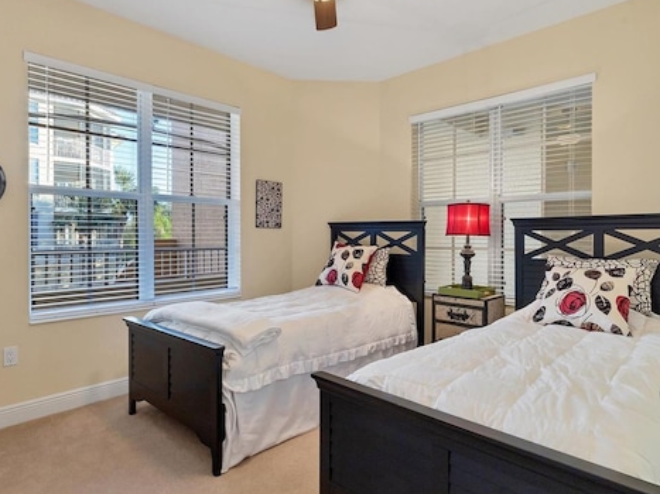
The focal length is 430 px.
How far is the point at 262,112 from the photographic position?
4186 mm

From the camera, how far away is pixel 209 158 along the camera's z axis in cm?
389

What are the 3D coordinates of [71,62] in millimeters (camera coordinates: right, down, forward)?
(-1787, -1279, 3010)

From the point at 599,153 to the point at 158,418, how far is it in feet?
11.7

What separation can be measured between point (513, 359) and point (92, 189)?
3002 mm

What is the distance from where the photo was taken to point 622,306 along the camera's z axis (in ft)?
7.39

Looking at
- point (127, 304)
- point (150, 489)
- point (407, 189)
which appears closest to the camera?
point (150, 489)

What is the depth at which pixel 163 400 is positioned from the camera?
101 inches

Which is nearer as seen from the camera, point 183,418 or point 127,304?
point 183,418

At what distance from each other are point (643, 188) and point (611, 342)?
1422 mm

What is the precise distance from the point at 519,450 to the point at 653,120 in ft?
8.94

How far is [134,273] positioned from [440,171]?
110 inches

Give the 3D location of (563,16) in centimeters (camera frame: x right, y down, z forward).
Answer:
(173, -171, 309)

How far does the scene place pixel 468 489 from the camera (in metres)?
1.24

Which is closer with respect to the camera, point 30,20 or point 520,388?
point 520,388

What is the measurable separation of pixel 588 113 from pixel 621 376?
2.31m

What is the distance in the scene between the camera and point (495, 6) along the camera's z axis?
116 inches

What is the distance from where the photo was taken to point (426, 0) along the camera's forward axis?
289cm

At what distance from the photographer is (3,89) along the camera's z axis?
2.74m

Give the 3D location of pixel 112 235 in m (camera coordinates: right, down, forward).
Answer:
(-1.65, -0.09, 3.31)

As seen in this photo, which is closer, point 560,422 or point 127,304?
point 560,422

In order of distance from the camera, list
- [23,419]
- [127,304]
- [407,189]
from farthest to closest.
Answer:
[407,189] > [127,304] > [23,419]

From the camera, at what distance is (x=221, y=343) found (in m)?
2.31
